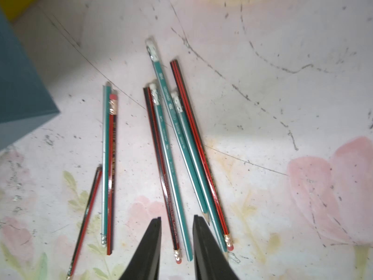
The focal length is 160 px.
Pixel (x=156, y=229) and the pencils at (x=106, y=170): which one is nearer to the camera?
Pixel (x=156, y=229).

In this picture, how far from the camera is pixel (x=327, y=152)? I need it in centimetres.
About 14.9 cm.

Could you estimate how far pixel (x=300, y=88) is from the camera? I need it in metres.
About 0.140 m.

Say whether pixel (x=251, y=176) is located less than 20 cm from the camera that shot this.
Yes.

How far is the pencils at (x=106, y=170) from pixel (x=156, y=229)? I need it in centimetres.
About 11.8 cm.

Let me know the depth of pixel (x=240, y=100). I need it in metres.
About 0.147 m.

